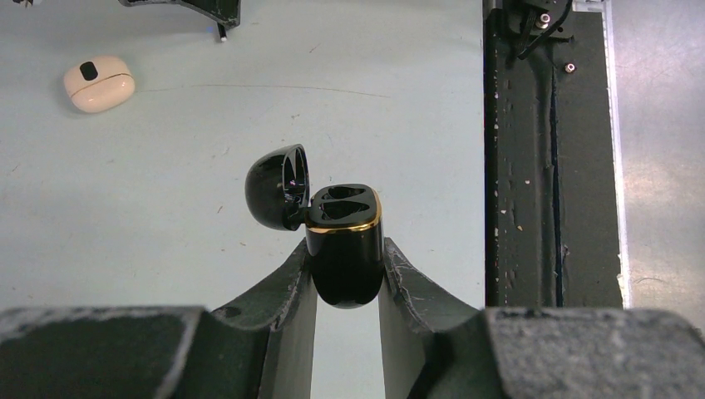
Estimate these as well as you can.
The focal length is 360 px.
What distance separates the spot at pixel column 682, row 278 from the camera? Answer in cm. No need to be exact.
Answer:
33cm
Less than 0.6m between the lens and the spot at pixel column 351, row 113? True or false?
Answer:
True
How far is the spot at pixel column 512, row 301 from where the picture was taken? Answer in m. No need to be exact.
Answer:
0.32m
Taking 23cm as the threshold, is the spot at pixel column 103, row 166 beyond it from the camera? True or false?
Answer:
True
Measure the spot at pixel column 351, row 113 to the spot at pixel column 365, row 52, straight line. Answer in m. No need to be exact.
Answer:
0.07m
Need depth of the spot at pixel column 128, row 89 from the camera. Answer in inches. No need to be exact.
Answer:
13in
